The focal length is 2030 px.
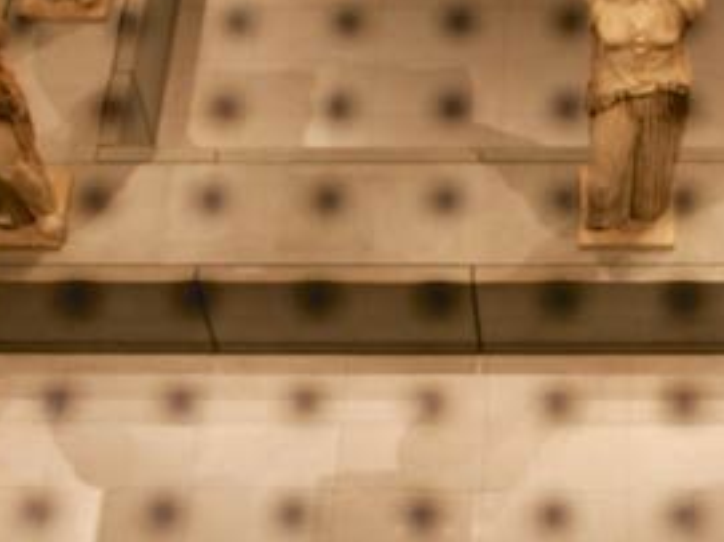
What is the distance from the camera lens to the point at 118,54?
10.3 meters

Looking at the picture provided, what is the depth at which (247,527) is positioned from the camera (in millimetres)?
9372

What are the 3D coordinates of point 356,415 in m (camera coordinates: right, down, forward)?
(-0.02, 0.68, 9.61)

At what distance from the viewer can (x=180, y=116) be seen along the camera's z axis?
10.6m

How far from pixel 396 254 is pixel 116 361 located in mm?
1493

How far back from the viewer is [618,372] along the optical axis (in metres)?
9.55

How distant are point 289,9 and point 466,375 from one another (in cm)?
241

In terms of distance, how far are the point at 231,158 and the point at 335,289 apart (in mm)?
843

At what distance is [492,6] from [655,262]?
2.12 m

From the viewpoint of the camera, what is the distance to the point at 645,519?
9.14 metres

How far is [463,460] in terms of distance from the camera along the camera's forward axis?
9.41 m

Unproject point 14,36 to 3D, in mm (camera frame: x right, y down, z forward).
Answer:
(-1757, -1201, 10592)

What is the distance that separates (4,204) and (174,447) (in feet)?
4.50

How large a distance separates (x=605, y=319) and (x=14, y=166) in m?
2.77

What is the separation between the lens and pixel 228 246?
9.57 metres

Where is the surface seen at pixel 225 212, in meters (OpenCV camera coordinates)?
(-0.63, -0.28, 9.63)

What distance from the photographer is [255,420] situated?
9657 millimetres

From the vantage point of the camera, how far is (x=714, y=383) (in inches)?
373
